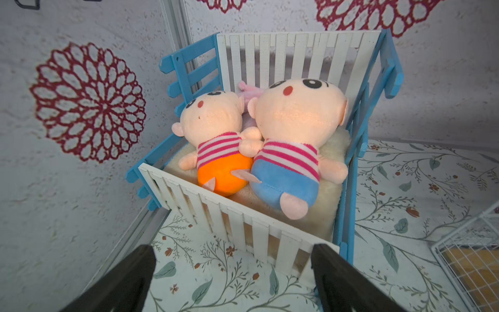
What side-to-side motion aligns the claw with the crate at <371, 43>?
Right 0.196 m.
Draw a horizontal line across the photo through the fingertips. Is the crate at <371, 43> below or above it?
Above.
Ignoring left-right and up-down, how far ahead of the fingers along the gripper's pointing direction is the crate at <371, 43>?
About 0.232 m.
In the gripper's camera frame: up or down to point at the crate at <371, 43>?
Up.
